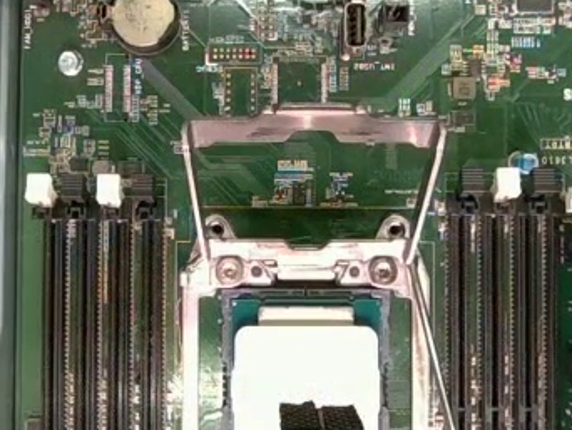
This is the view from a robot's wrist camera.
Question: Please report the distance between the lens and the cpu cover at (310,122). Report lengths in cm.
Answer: 20.4

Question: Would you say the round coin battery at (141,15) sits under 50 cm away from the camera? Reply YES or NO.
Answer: YES

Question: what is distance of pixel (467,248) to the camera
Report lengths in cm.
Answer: 20.5

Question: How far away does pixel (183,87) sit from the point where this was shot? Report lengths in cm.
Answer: 20.6

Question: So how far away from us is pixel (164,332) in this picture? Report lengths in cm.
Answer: 20.7

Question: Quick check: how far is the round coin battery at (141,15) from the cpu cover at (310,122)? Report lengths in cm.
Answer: 6.2

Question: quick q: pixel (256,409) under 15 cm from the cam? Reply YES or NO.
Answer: NO

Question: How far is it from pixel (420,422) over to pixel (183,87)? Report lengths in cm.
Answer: 12.7

